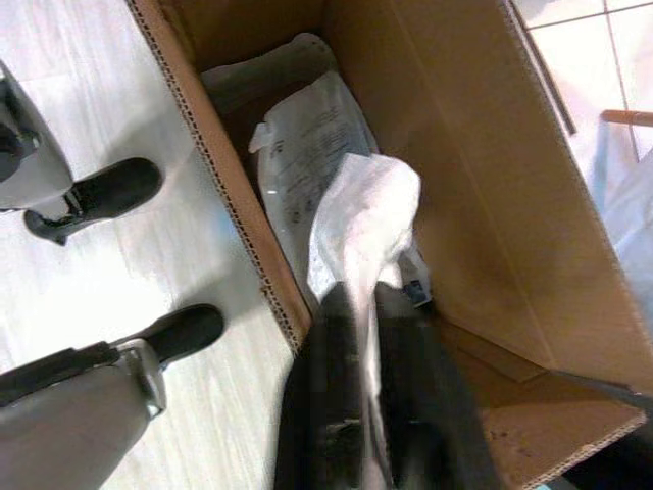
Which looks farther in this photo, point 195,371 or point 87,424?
point 195,371

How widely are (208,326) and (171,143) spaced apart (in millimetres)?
265

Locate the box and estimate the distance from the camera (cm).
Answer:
(480, 193), 34.2 cm

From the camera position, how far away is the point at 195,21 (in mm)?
352

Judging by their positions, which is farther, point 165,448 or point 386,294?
point 165,448

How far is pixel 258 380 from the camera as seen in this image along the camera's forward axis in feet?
2.051

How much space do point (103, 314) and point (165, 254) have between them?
121mm

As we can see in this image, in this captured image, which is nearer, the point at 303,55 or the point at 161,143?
the point at 303,55

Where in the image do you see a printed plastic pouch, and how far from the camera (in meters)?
[306, 143], 0.406 meters

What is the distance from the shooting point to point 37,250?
0.574m

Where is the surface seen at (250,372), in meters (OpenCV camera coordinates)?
(-0.114, 0.199, 0.623)

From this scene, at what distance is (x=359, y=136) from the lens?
1.455 ft

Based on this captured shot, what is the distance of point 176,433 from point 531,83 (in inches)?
23.90

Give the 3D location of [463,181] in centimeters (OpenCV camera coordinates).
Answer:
(11.8, -5.0, 35.6)

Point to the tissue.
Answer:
(362, 225)

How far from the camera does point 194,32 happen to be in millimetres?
365

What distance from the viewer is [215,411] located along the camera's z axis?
602mm

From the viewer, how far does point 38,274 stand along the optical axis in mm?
573

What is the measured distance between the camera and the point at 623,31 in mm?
743

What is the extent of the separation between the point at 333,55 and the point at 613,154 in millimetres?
557
